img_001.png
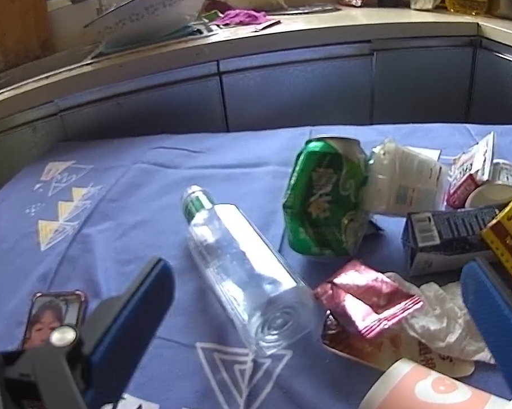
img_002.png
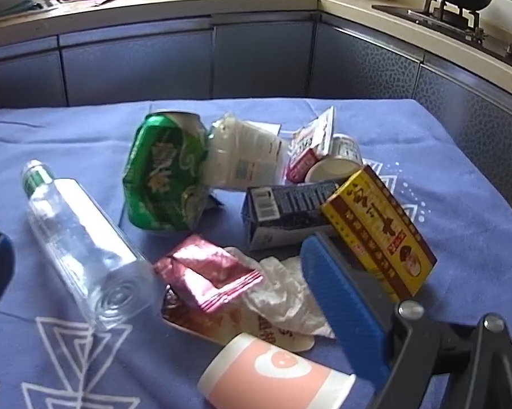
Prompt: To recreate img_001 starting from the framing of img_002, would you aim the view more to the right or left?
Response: left

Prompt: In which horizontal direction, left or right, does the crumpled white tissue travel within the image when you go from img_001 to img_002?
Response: left

